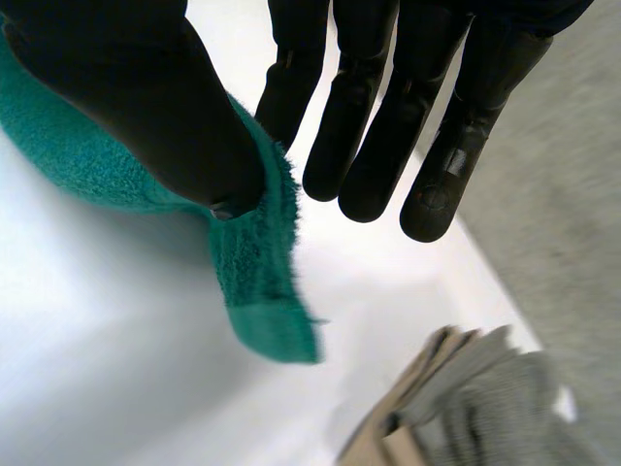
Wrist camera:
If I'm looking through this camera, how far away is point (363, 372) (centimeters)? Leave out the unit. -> 39.8
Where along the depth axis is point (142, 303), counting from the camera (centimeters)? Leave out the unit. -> 30.2
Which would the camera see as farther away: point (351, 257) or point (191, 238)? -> point (351, 257)
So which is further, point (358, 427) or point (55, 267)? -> point (358, 427)
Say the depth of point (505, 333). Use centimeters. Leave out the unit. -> 44.9
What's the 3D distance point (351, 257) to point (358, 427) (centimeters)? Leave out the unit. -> 19.1
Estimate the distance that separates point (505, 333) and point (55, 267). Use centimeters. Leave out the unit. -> 46.2
